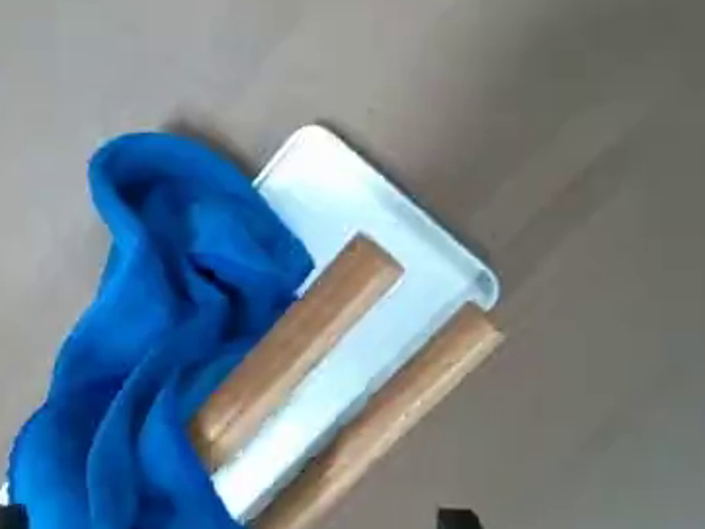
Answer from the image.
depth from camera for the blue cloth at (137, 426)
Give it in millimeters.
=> 209 mm
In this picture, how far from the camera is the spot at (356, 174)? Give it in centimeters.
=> 30.8 cm
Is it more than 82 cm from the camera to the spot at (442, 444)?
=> No
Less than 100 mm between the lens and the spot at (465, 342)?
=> No
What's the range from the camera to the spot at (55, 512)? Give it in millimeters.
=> 192 mm
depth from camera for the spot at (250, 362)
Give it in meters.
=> 0.200 m
